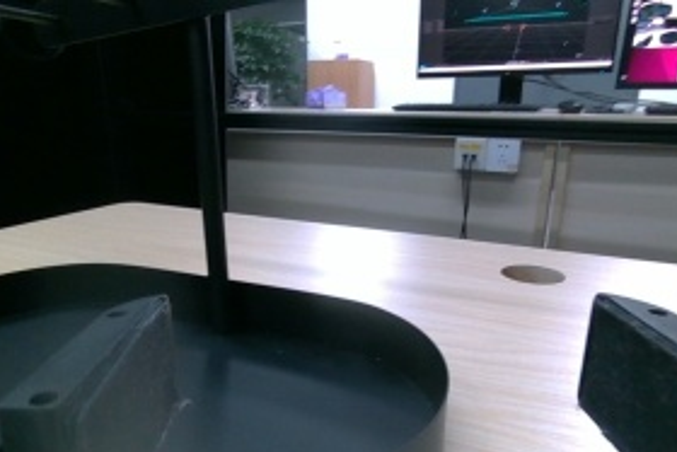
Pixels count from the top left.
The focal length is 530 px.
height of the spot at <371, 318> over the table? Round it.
It's 3 cm up.
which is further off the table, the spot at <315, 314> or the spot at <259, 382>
It's the spot at <315, 314>.
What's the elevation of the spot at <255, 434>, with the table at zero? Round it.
Its height is 0 cm.
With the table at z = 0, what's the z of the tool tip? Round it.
The drop is 9 cm.
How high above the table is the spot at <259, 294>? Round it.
Its height is 3 cm.
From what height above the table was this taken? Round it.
It's 14 cm up.
